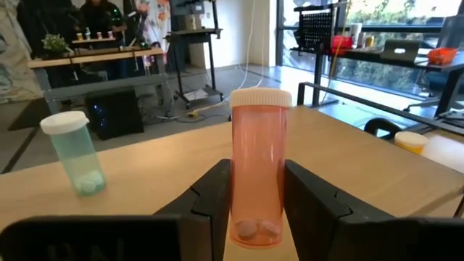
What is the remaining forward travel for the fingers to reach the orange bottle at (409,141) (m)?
Around 0.261 m to go.
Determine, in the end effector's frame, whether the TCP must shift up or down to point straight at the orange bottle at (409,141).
Move the gripper down.
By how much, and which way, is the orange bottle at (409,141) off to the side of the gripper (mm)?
My estimate is 280 mm right.
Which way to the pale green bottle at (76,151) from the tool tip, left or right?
Confirmed: left.
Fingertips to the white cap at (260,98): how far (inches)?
About 1.4 in.
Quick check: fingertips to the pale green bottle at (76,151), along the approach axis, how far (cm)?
The pale green bottle at (76,151): 5.6 cm.
